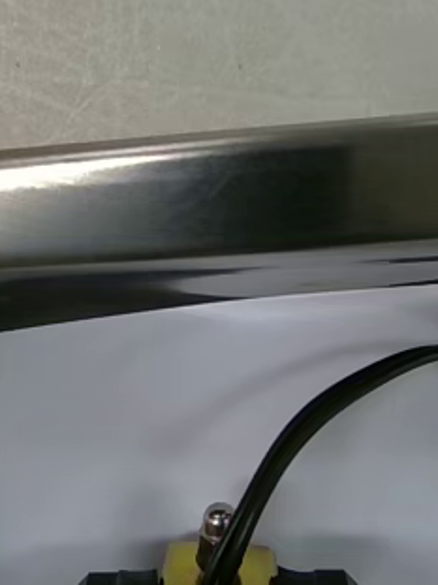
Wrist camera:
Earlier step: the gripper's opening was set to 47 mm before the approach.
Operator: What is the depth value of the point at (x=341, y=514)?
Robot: 11.2 cm
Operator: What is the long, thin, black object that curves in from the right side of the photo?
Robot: It looks like a black cable.
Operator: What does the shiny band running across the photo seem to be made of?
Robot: It seems to be made of polished metal.
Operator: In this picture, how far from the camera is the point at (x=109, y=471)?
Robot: 11.0 cm
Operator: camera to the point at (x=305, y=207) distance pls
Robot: 7.4 cm
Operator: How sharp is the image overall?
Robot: Somewhat soft and low in detail
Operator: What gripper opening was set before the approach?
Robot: 47 mm
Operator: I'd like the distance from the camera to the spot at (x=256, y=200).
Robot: 7.4 cm
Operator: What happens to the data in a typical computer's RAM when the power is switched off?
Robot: The data is lost, because typical RAM needs power to hold it.
